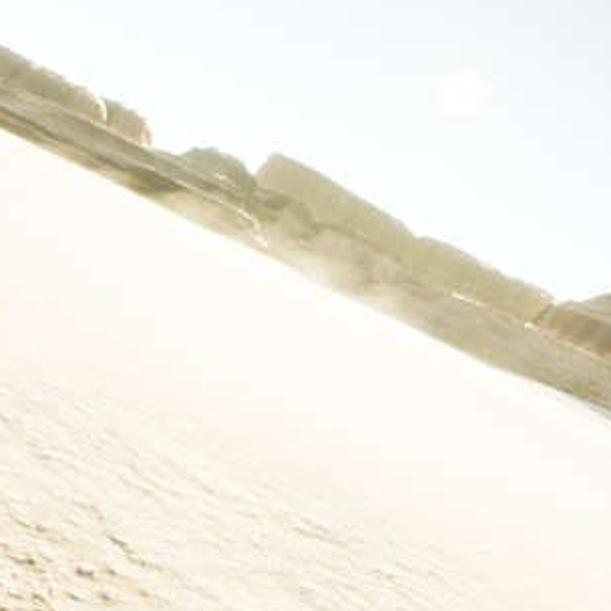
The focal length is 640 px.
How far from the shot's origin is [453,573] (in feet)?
21.5

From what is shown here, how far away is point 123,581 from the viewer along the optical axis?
4061mm

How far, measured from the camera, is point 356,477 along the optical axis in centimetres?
842

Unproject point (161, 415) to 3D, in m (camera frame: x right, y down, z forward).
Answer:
(-1.58, 1.26, 7.44)

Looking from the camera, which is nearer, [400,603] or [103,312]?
[400,603]

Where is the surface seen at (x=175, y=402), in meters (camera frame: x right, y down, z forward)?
(-1.56, 1.23, 8.11)

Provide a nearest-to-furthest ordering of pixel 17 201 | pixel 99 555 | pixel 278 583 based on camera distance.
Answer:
1. pixel 99 555
2. pixel 278 583
3. pixel 17 201

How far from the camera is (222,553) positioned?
4.92 metres

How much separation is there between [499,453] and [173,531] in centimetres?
1288

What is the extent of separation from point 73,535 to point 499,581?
476 cm

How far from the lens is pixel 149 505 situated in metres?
5.18

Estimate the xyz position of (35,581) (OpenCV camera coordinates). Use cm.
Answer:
(-149, 155, 372)

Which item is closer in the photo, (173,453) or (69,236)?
(173,453)

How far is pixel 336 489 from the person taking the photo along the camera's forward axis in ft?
24.9

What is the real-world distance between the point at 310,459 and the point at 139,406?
2.29m

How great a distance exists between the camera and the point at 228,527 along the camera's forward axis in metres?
5.39

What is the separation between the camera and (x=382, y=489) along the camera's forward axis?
8.41 meters

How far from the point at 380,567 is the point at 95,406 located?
3.28 m

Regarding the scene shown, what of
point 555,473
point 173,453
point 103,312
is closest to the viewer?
point 173,453

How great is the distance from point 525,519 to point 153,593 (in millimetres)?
7985

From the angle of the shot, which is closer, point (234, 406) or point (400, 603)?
point (400, 603)

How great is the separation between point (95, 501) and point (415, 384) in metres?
18.8

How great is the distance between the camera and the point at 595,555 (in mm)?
10071
